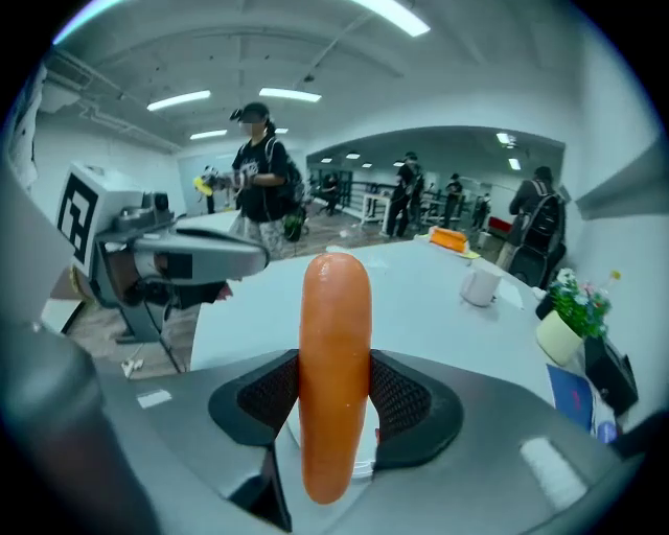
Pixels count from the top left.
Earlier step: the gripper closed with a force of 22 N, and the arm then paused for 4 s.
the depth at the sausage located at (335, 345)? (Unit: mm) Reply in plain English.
84mm from the camera.
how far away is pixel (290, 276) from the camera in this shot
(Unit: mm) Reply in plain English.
The depth is 352mm.
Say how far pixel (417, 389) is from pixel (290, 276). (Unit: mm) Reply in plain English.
Around 330mm, point to point.
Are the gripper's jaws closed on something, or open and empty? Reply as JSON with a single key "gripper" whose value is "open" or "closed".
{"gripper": "closed"}
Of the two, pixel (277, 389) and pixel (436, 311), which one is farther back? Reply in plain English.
I think pixel (436, 311).
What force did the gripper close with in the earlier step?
22 N
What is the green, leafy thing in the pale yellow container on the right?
A potted plant with flowers
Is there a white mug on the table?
Yes, a white mug is standing on the table.
